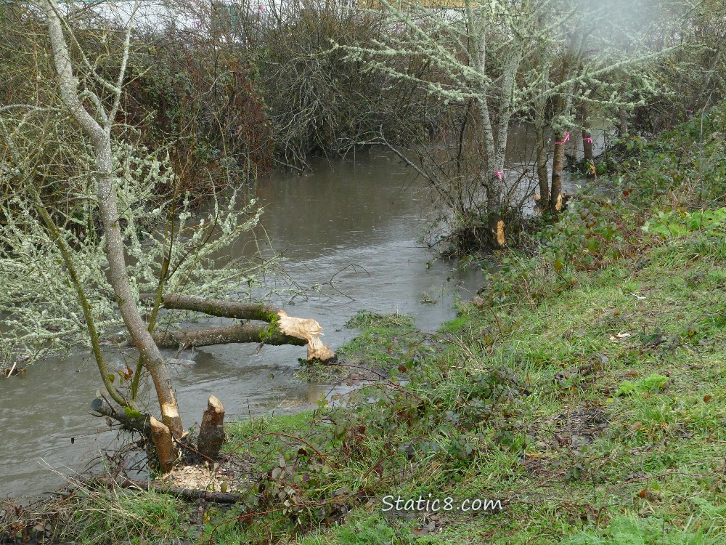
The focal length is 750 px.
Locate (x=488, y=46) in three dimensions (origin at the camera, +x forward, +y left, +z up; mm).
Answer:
(11628, -1938, 3488)

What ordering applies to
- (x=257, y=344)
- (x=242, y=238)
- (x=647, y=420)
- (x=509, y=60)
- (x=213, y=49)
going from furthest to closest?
(x=213, y=49), (x=242, y=238), (x=509, y=60), (x=257, y=344), (x=647, y=420)

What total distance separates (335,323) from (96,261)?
2593mm

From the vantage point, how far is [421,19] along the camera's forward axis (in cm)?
1264

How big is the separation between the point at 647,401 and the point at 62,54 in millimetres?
4128

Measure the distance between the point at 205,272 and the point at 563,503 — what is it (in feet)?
16.5

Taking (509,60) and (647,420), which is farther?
(509,60)

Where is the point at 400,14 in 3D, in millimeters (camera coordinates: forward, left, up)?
(9569, -475, 3268)

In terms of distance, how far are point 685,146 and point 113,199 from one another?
897cm

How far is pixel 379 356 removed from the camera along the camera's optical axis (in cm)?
709

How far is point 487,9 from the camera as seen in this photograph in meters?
9.36

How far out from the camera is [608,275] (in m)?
7.00

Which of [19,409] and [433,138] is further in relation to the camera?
[433,138]

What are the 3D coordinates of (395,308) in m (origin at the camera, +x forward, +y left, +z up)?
(8.68, -0.37, -0.41)

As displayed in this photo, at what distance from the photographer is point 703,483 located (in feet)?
10.6

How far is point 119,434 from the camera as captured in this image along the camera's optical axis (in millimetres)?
5336

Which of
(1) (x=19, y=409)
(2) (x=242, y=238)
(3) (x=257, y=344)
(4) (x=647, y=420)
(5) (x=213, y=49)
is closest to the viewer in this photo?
(4) (x=647, y=420)

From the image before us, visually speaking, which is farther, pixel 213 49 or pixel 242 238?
pixel 213 49

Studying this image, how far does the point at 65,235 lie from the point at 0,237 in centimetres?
69

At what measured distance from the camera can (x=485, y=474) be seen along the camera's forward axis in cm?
393

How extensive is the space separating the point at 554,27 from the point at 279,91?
27.2 feet

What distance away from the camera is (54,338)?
23.0ft

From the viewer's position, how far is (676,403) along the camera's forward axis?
13.2ft
